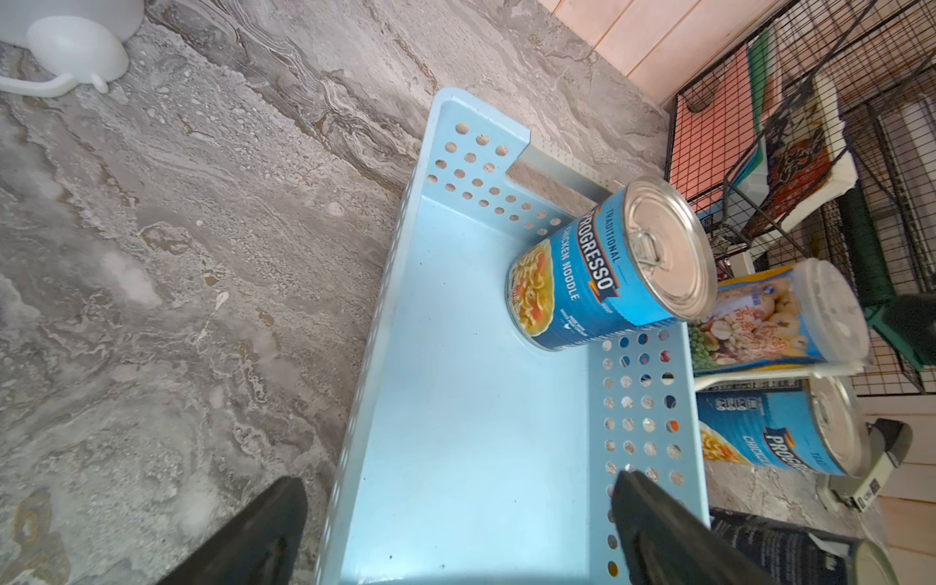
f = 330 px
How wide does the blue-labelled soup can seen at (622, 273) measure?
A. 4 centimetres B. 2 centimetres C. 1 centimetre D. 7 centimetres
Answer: D
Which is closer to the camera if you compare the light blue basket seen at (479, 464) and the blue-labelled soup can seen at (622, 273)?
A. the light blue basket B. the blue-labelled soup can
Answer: B
